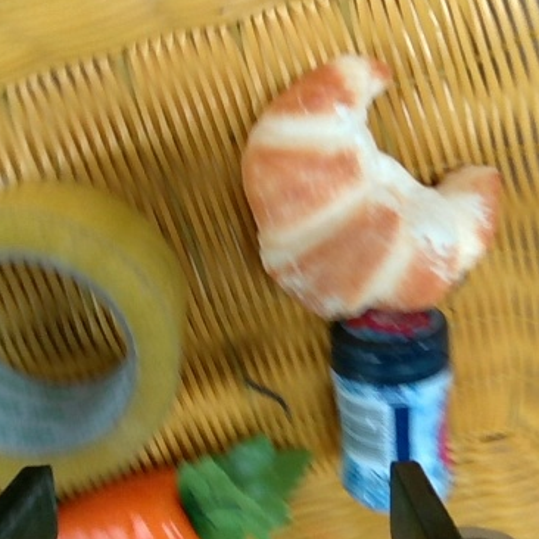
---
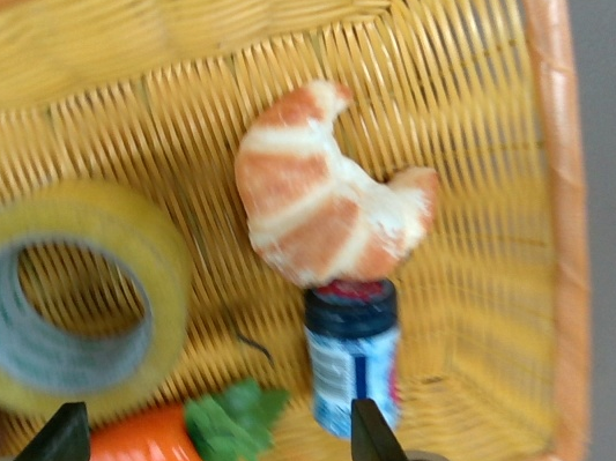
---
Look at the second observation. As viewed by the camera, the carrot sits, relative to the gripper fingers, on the left.
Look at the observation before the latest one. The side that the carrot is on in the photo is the left.
